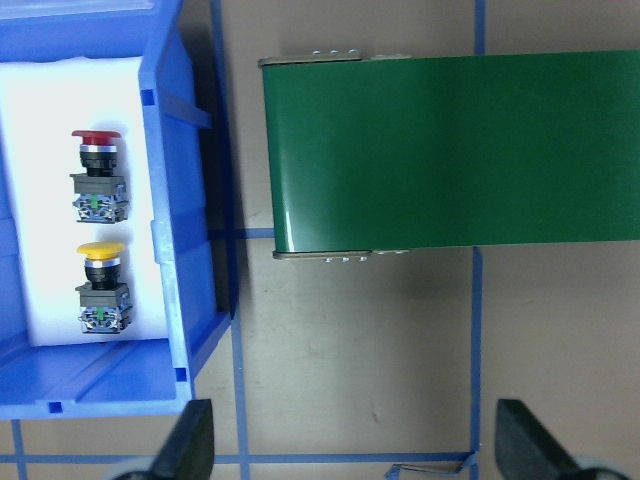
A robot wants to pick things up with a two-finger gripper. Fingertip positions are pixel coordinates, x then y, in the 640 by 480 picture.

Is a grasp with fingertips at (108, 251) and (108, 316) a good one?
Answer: No

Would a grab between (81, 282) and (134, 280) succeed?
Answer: Yes

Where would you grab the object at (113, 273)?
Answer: [[75, 284], [141, 284]]

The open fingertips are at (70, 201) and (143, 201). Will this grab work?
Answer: Yes

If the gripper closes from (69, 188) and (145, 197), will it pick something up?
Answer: Yes

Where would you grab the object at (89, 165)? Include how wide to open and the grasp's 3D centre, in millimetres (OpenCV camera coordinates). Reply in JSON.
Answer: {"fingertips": [[97, 126], [112, 228]], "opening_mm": 89, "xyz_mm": [-191, -56, 406]}

